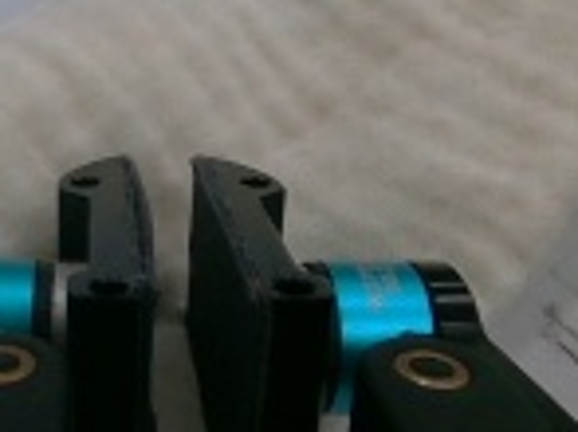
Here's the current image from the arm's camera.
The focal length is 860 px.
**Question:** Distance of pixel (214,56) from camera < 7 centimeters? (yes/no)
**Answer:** No.

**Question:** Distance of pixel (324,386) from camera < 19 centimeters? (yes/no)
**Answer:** Yes.

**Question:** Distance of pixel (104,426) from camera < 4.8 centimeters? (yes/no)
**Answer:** No.

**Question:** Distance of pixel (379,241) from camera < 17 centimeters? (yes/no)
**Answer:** Yes.

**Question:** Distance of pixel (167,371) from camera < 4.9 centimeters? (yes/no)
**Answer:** No.

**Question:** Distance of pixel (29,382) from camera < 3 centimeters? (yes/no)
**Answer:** No.

